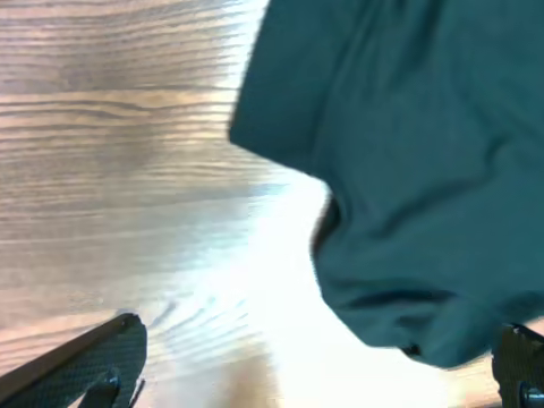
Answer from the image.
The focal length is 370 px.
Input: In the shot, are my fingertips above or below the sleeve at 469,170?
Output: Below
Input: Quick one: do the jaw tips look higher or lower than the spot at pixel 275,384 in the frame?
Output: Higher
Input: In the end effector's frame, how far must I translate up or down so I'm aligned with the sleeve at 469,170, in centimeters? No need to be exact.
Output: Down 3 cm
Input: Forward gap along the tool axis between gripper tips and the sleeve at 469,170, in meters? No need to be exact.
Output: 0.21 m
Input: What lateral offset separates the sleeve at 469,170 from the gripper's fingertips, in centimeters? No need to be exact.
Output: Right 12 cm
